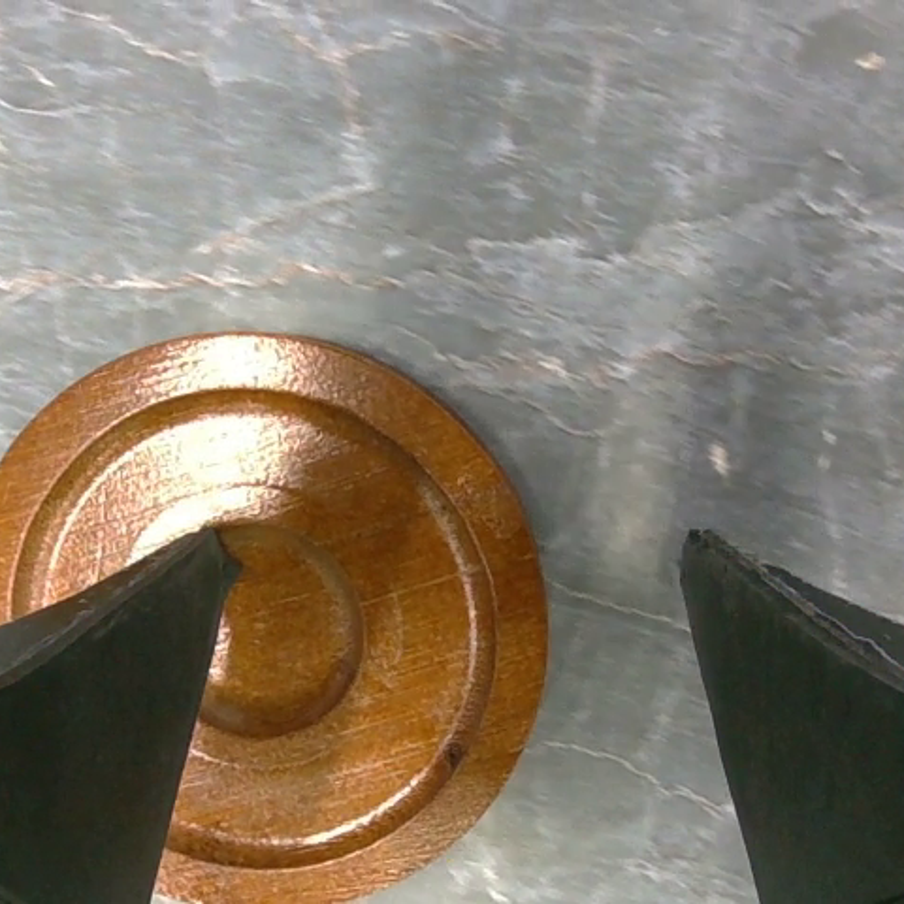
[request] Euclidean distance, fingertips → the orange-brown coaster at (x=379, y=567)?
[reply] 1.4 centimeters
